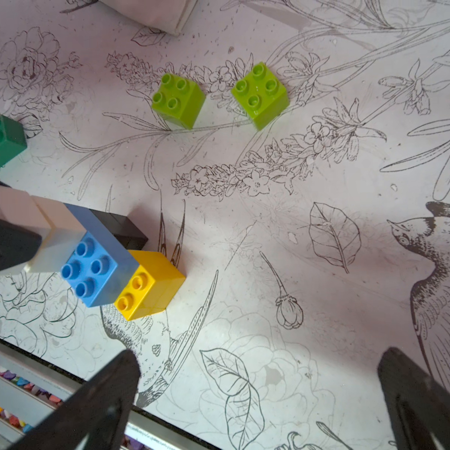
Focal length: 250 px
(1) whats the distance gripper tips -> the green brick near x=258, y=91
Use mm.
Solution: 167mm.
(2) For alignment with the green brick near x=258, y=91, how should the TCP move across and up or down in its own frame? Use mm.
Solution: 2mm left and 84mm up.
